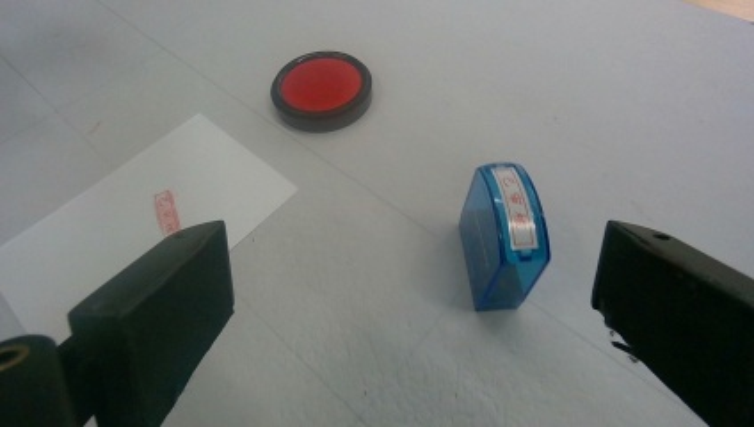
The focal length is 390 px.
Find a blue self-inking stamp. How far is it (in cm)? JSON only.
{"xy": [504, 226], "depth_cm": 14.5}
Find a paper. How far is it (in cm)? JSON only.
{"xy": [64, 257], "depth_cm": 21.5}
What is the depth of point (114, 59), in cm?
30.9
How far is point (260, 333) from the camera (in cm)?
18.6
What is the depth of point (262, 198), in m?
0.228
